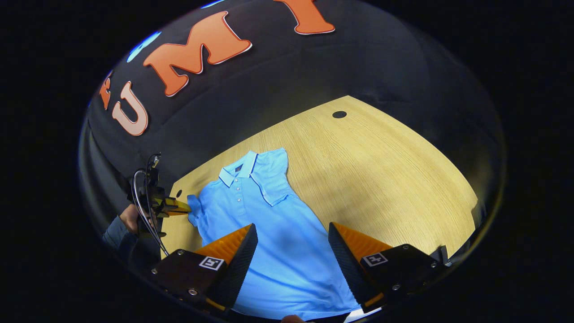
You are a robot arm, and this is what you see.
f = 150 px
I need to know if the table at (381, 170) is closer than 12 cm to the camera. No
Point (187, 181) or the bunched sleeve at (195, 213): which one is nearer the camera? The bunched sleeve at (195, 213)
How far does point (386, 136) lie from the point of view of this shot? 32.5 cm
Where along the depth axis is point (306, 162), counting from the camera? 37.9 cm
